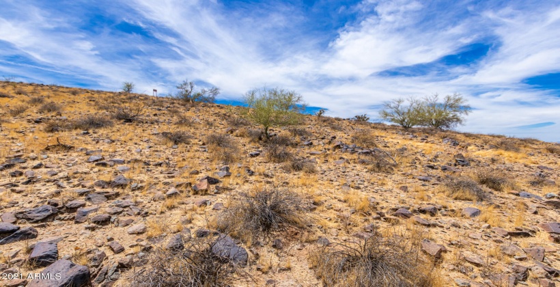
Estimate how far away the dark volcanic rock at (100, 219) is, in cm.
406.2
